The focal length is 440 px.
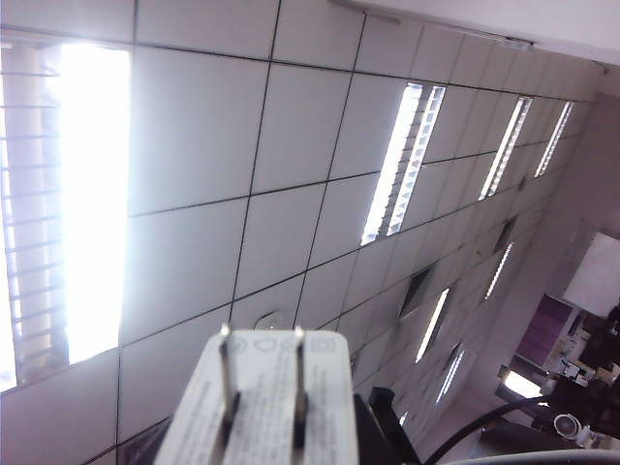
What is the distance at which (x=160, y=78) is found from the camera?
4.800 feet

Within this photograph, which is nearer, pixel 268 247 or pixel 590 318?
pixel 268 247

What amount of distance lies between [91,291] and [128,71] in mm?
784

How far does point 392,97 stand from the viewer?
101.75 inches

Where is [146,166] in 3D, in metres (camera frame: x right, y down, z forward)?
(-0.596, -0.229, 1.557)

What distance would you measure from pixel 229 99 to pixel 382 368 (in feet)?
11.796

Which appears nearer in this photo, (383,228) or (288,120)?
(288,120)

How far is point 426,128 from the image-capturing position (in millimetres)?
3090

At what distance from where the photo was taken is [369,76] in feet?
7.643

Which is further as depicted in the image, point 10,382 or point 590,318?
point 590,318

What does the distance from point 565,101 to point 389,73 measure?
4.071 meters

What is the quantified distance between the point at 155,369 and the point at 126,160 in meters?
1.037

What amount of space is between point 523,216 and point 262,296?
5016 mm

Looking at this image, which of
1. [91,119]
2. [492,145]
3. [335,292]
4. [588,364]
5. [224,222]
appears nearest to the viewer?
[91,119]

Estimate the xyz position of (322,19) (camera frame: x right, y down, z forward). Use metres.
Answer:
(0.027, -0.909, 1.903)

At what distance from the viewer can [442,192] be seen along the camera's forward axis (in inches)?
149.04

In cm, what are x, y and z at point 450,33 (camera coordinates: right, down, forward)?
(84.6, -123.9, 277.4)

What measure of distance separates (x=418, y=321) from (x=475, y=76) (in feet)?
8.409

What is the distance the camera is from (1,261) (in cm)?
132.5

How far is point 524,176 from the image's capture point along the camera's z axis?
17.966ft

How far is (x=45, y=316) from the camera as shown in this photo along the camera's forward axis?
1.495 meters

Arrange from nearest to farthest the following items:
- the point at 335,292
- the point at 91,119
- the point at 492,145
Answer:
the point at 91,119 < the point at 335,292 < the point at 492,145

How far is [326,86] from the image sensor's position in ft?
6.902
